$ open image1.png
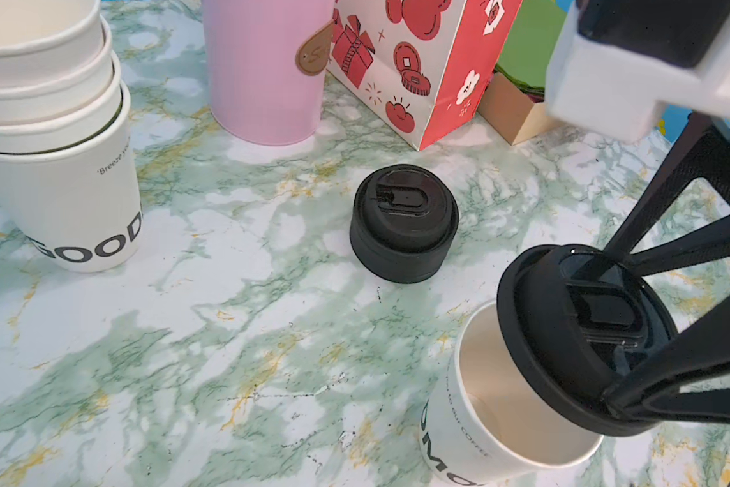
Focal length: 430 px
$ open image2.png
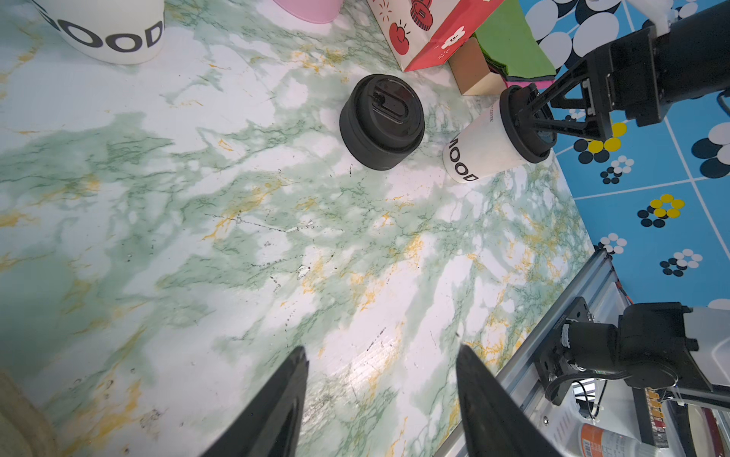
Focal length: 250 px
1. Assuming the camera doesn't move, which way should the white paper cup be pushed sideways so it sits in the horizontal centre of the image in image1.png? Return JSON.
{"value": "left"}
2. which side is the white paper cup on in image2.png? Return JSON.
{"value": "left"}
